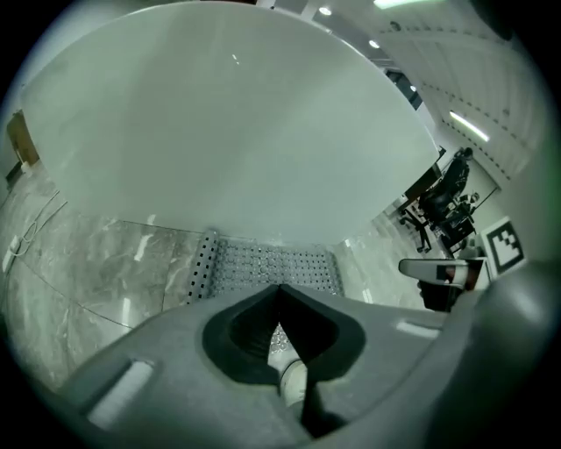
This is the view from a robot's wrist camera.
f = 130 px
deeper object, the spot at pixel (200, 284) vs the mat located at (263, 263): the mat located at (263, 263)
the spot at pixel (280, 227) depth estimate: 18 in
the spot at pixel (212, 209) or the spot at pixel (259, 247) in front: the spot at pixel (212, 209)
